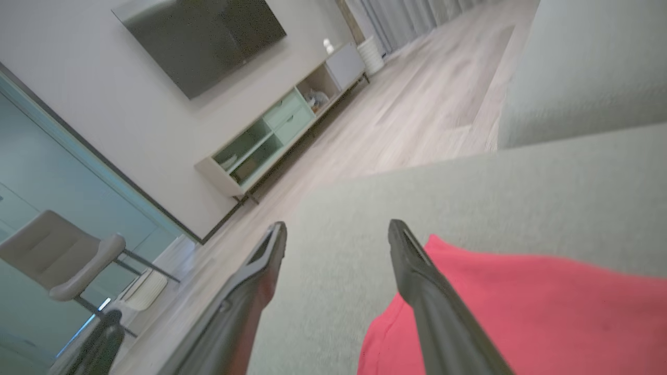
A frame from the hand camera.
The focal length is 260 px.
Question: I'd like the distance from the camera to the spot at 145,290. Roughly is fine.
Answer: ~6 ft

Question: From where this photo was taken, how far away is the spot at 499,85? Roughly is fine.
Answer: ~4 ft

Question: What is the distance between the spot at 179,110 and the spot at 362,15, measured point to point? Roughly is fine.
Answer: ~9 ft

